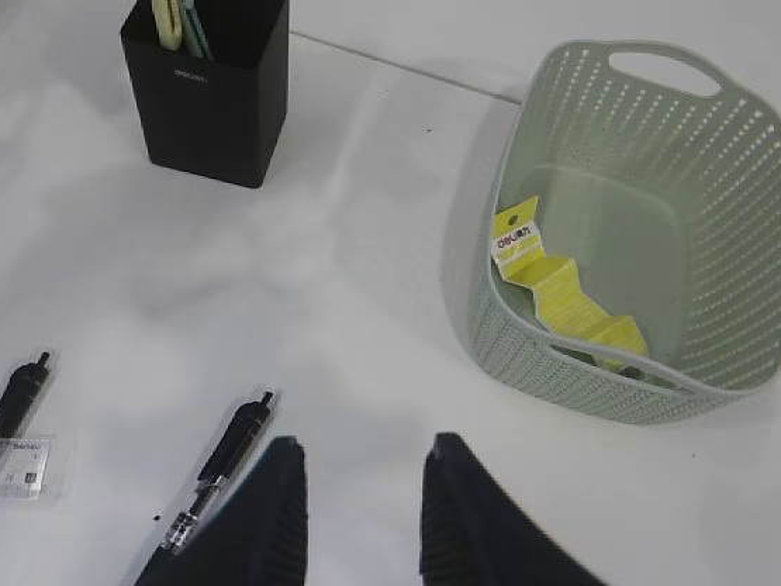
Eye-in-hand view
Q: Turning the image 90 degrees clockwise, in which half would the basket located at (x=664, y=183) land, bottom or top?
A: bottom
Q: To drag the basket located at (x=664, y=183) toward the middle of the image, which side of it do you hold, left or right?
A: left
